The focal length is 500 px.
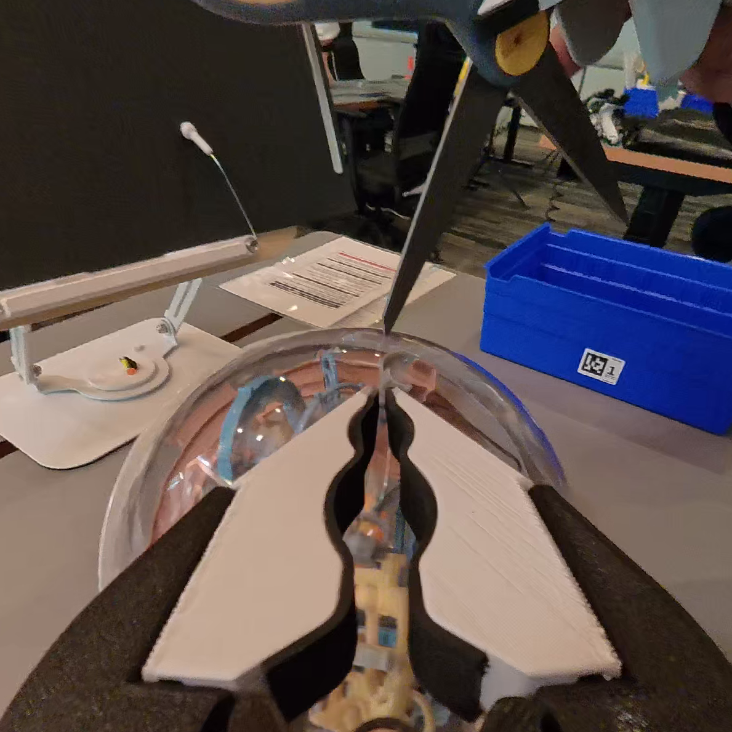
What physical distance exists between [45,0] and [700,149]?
5.329ft

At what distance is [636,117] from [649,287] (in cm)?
130.6

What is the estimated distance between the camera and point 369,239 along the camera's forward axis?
2.851m

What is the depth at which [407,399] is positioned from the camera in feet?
0.414

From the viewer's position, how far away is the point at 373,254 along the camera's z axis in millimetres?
840

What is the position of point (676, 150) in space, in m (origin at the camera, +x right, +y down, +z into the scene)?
(0.889, -0.593, 1.497)

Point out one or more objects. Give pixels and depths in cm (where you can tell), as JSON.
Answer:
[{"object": "scissors", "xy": [441, 185], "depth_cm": 17.0}, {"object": "clear plastic dome package", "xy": [192, 441]}, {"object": "printed sheet", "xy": [339, 274], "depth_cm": 75.8}, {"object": "blue bin", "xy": [627, 325], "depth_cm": 47.4}]

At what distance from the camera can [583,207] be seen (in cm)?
380.1

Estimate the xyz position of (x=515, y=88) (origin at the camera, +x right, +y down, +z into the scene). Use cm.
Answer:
(4.5, -8.0, 16.3)

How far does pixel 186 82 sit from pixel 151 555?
420 millimetres

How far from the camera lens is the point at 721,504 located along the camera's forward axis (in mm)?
390

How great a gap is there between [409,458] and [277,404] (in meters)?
0.076

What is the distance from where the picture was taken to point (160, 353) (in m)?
0.532

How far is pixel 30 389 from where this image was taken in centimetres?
47.4

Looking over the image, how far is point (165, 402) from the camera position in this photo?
0.471 meters
